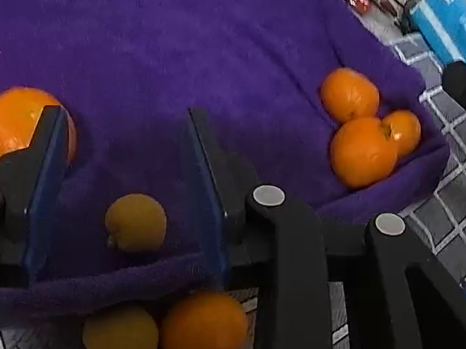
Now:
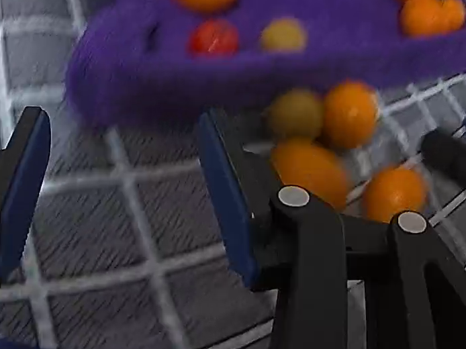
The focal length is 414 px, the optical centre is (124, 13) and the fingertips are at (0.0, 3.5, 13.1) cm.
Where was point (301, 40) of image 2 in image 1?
[159, 226]
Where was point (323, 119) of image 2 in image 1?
[161, 342]
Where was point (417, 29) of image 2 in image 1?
[352, 170]
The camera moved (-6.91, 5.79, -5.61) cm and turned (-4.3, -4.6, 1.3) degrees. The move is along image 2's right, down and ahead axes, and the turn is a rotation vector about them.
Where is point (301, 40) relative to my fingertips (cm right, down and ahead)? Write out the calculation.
Match in image 1: (159, 226)
Lens distortion: too large to triangulate
Depth by eye: about 19.9 cm
Right of the camera: about 9.1 cm
Down from the camera: about 1.4 cm
From the fingertips = (right, down, depth) - fingertips = (9.1, 1.4, 19.9) - (0.0, 3.5, 13.1) = (9.1, -2.1, 6.8) cm
Would closing now pinch that exact spot? no
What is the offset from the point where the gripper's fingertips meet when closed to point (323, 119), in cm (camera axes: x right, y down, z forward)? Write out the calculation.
Match in image 1: (161, 342)
Lens distortion: too large to triangulate
Depth by eye: about 17.6 cm
Right of the camera: about 9.5 cm
Down from the camera: about 5.0 cm
From the fingertips = (right, down, depth) - fingertips = (9.5, 5.0, 17.6) - (0.0, 3.5, 13.1) = (9.5, 1.5, 4.5) cm
Would closing now pinch that exact spot? no
